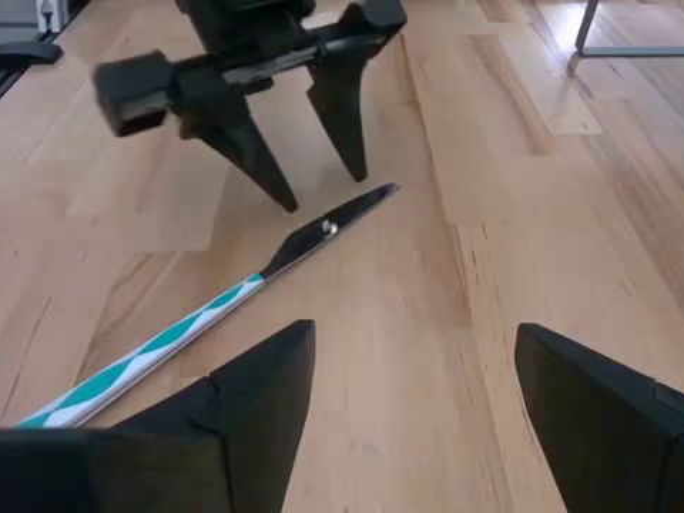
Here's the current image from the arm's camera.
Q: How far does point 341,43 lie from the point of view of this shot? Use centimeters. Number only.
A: 27.4
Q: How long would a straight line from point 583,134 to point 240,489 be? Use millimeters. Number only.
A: 353
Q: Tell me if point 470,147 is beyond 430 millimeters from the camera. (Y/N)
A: N.
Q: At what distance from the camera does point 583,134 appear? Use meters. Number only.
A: 0.332
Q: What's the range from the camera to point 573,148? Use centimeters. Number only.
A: 32.0
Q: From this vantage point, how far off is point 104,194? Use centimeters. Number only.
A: 30.7
